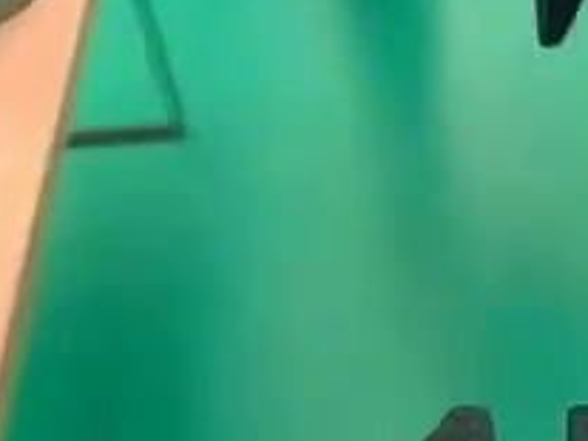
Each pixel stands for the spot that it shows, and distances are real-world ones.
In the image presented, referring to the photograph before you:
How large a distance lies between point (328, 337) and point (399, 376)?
0.143 feet

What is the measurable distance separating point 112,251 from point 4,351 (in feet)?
0.740

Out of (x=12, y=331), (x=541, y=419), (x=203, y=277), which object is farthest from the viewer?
(x=203, y=277)

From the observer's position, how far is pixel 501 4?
62.3 cm

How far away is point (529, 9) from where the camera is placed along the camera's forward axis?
0.615 metres

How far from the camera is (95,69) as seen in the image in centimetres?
63.0

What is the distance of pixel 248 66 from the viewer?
2.010ft

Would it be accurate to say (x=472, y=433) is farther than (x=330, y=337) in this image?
No

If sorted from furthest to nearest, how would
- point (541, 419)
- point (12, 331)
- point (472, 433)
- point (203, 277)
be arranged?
point (203, 277) > point (541, 419) > point (12, 331) > point (472, 433)

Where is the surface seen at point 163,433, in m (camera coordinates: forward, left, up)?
(0.441, 0.059, -0.100)

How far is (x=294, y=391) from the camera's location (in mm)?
445

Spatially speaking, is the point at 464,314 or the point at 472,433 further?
the point at 464,314

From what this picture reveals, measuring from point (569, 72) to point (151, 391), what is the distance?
12.56 inches

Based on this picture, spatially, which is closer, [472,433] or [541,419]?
[472,433]

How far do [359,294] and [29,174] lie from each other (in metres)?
0.188

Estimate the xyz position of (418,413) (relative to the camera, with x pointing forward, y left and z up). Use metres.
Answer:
(0.425, -0.059, -0.091)

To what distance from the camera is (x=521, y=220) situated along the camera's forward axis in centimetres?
49.4

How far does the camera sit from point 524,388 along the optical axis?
425mm

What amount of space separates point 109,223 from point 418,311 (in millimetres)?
185

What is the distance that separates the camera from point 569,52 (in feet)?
1.908

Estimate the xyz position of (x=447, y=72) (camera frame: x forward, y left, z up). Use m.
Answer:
(0.584, -0.099, 0.093)

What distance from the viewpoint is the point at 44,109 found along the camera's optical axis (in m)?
0.375

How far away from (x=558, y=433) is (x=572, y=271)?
96mm
